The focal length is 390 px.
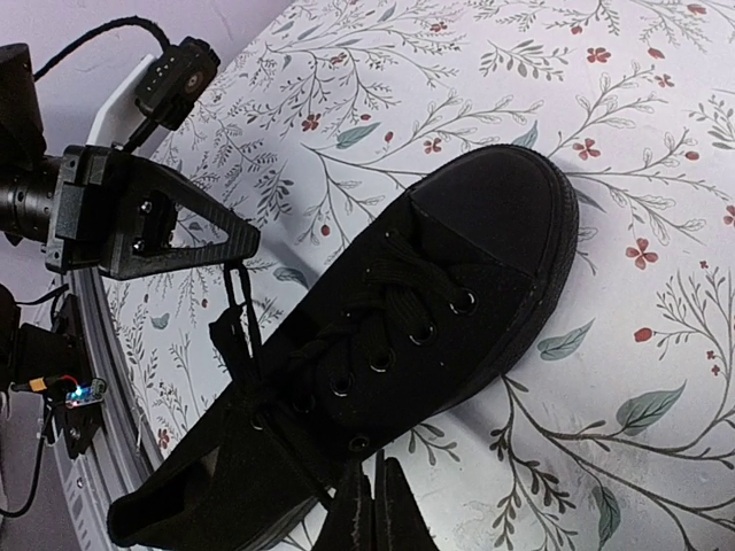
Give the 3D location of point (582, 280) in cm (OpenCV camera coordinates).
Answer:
(9.1, 0.3, 15.0)

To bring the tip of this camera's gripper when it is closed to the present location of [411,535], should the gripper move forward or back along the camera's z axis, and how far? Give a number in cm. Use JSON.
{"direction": "back", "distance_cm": 3.4}

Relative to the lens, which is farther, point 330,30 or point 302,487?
point 330,30

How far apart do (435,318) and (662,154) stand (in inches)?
5.70

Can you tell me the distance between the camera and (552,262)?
12.8cm

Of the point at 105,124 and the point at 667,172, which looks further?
the point at 105,124

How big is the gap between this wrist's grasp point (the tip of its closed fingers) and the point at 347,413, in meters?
0.032

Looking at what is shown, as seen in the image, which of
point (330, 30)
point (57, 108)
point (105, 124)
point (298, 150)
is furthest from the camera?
point (57, 108)

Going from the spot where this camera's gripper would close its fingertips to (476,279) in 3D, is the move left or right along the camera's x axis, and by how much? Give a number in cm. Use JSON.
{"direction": "right", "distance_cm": 3.4}

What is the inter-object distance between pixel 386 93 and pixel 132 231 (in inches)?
7.29

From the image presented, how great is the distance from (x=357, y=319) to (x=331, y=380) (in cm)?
2.4

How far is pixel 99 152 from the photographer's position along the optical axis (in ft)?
0.493

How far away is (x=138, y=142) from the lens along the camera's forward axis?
193mm

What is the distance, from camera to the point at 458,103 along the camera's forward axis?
0.219 meters

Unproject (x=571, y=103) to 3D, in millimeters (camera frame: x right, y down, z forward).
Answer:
(112, -94, 183)

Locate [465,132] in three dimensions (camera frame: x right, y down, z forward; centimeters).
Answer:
(5.5, -8.0, 20.8)

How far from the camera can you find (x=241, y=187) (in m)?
0.285

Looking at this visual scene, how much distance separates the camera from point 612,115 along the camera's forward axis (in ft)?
0.555

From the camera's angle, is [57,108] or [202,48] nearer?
[202,48]

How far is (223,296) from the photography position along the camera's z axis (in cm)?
24.7

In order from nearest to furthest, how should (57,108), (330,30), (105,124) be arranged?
(105,124) < (330,30) < (57,108)

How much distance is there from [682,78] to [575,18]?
3.49 inches

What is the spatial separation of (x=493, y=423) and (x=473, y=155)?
0.361ft

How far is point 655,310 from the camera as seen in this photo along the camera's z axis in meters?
0.131

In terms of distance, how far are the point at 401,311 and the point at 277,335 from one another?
7.0 cm

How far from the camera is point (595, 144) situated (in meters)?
0.169

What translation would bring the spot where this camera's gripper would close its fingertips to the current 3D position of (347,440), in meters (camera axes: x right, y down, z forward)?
(-0.009, 0.004, 0.030)
